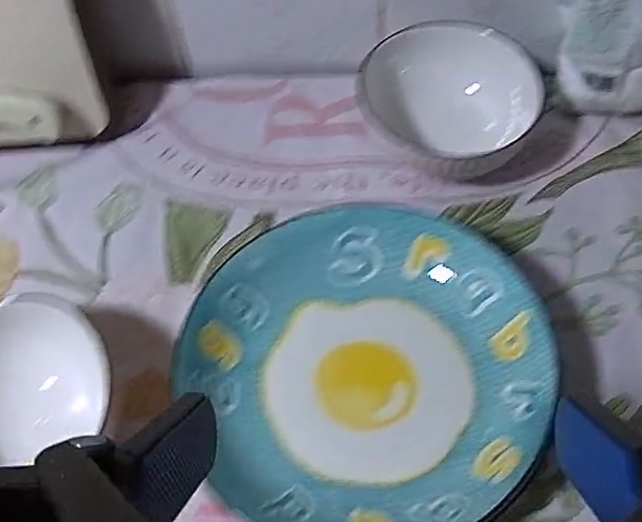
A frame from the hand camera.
* **depth at the surface at 524,25 (centimetres):** 47.0
* **depth at the surface at 406,327 (centimetres):** 38.5
* **the surface at 535,5 range from camera (centimetres):** 45.3
* **sensor-to-surface at 53,275 distance (centimetres):** 45.0
* **shallower of the surface at 542,503 and the surface at 122,27:** surface at 542,503
